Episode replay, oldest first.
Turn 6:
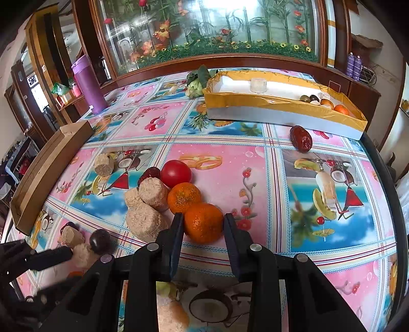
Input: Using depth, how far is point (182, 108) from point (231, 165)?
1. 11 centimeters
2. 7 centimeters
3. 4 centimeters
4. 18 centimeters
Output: 4
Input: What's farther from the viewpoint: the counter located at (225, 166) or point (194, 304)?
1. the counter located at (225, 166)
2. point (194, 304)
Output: 1
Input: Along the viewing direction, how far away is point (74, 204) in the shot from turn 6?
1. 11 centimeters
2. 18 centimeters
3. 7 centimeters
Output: 2
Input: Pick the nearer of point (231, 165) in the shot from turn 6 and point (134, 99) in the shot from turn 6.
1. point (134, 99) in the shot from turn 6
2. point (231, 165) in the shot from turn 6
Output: 2
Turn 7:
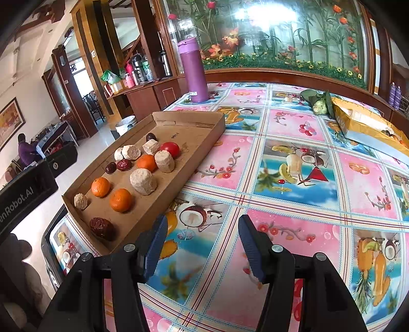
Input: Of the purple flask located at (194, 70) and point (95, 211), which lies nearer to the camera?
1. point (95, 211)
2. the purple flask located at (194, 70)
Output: 1
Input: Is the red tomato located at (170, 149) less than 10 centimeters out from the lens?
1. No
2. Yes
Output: 1
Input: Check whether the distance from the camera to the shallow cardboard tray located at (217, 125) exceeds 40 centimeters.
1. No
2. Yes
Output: 1
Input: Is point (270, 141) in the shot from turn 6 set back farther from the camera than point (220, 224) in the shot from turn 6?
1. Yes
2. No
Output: 1
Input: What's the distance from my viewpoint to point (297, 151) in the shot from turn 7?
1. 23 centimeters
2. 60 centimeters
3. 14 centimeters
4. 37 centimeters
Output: 1
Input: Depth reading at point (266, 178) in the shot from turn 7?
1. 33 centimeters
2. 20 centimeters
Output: 2
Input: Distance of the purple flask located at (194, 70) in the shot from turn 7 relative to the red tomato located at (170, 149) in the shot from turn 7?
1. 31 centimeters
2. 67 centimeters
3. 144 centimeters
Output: 1
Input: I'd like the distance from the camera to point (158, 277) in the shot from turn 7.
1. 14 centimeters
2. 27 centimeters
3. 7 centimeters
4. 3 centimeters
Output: 1
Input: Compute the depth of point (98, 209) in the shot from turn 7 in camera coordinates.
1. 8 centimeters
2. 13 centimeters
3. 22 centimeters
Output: 3
